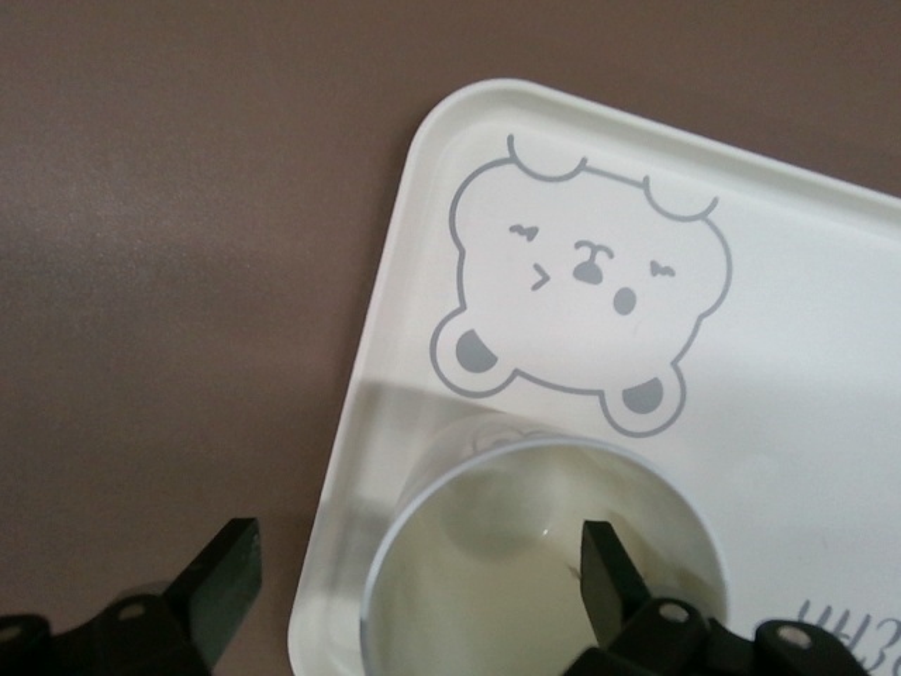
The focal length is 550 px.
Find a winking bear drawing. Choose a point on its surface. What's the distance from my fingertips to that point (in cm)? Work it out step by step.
Where the fingertips would meet: pixel (420, 550), depth ~ 16.4 cm
Winking bear drawing: pixel (584, 296), depth ~ 19.2 cm
Ahead = object depth - fingertip depth = 19.2 - 16.4 = 2.8 cm
Right of the fingertips ~ 5.6 cm
Down from the fingertips ~ -7.9 cm
Total distance = sqrt(ahead**2 + right**2 + down**2) = sqrt(2.8**2 + 5.6**2 + (-7.9)**2) = 10.1 cm
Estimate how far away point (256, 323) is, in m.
0.18
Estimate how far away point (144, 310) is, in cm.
18.1
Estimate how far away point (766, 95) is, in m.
0.20
